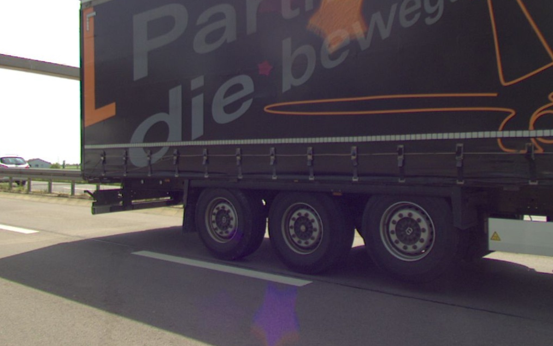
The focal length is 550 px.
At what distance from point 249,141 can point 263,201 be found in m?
0.82

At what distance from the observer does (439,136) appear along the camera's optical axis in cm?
526

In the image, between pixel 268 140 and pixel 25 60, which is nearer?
pixel 268 140

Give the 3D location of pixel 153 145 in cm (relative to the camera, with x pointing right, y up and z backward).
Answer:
(-180, 40, -787)

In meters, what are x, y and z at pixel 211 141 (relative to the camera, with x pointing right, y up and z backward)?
(-0.86, 0.41, -7.10)

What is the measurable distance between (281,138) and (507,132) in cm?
246

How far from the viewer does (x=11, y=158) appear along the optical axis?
23792mm

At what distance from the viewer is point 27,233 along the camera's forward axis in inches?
380

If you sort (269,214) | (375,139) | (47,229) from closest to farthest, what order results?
(375,139) < (269,214) < (47,229)

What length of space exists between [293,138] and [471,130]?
200 centimetres

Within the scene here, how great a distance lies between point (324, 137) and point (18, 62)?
26621mm

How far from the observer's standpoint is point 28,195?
16747 millimetres

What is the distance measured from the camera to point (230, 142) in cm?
691

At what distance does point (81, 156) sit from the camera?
888 cm

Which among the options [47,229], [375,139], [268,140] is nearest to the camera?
[375,139]

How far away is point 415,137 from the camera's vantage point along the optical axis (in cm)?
542

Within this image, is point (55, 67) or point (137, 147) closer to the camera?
point (137, 147)

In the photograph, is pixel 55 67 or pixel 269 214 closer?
pixel 269 214

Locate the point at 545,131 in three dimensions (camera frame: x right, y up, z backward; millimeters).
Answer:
(2256, 349, -4720)

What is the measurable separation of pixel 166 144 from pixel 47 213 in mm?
6501

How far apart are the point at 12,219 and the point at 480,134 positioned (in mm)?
10275

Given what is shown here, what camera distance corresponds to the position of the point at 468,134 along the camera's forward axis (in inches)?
201

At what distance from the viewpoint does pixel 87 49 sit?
29.0 ft
